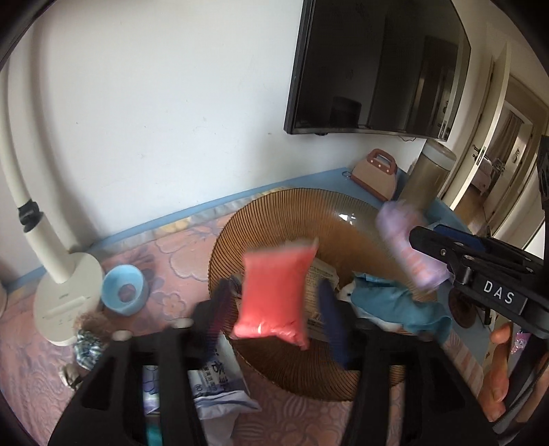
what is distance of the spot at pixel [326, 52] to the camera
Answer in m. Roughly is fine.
0.18
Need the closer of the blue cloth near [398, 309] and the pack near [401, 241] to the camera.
pack
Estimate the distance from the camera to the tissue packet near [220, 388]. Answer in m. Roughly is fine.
0.14
